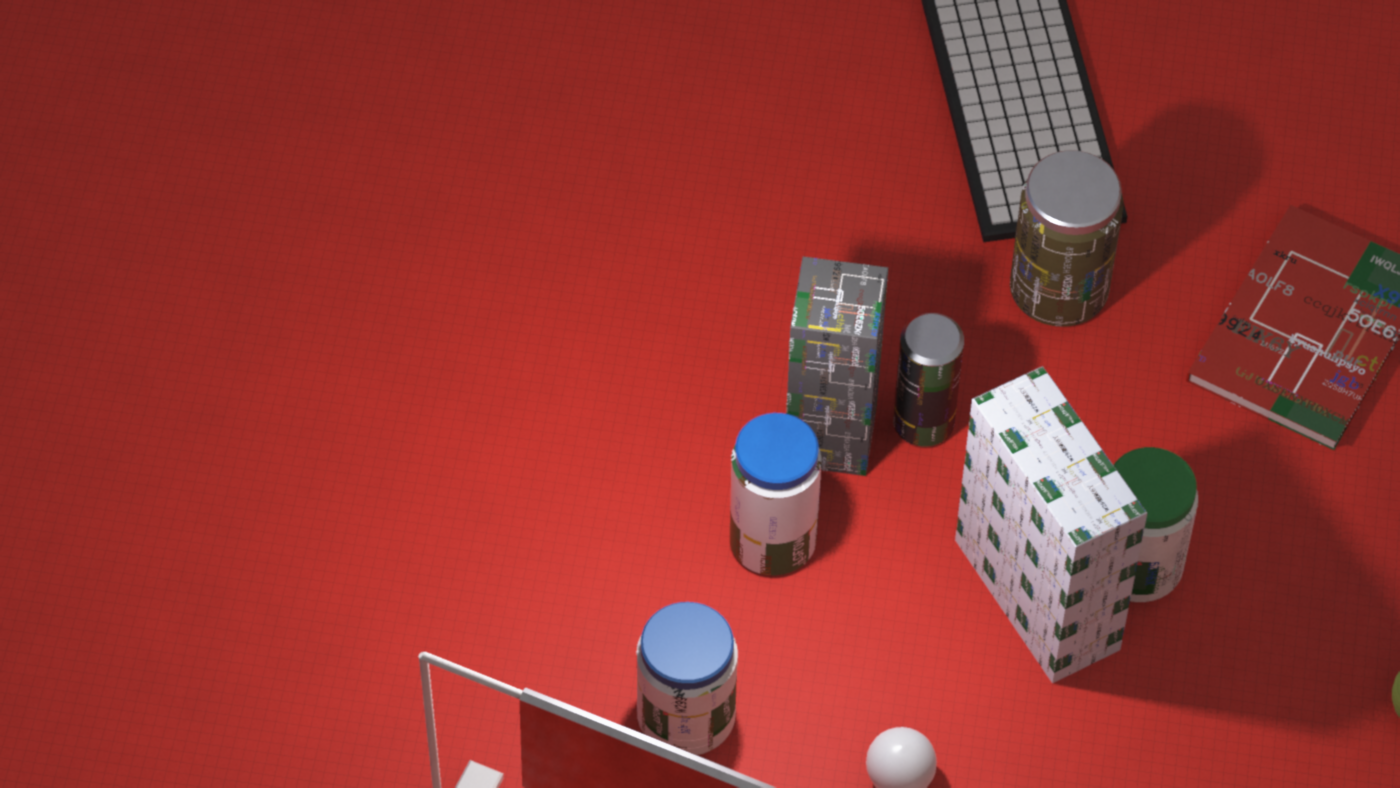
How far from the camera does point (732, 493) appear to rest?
323.7 centimetres

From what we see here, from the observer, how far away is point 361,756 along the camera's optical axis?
10.518ft

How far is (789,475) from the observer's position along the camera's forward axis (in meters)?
3.179

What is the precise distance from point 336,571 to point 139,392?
252mm

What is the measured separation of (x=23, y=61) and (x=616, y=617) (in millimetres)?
796

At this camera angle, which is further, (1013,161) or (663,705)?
(1013,161)

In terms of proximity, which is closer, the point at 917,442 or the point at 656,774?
the point at 656,774

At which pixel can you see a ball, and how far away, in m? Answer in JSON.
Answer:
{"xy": [901, 759], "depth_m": 3.147}

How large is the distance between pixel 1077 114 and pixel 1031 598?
0.542 meters

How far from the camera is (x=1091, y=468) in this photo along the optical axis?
3.103m

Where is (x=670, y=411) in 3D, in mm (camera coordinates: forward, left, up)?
(3390, 25, -15)

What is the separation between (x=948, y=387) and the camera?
10.821 ft

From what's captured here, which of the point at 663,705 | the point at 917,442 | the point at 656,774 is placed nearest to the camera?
the point at 656,774

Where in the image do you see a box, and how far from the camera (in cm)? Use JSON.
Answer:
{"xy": [1048, 524], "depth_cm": 309.8}

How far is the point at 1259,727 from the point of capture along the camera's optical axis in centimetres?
322.7

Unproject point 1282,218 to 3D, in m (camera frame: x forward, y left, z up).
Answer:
(3.489, -0.515, 0.155)

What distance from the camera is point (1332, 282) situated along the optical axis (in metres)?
3.451

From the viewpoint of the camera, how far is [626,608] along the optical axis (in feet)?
10.772

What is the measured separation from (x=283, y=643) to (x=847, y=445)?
0.499 m
